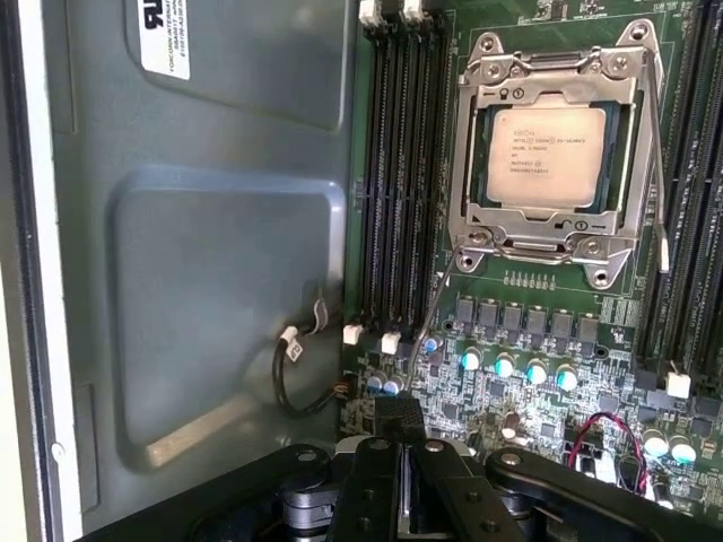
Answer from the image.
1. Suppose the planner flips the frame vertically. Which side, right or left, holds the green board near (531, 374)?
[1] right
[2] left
1
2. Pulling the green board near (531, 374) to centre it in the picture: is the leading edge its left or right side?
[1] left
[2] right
1
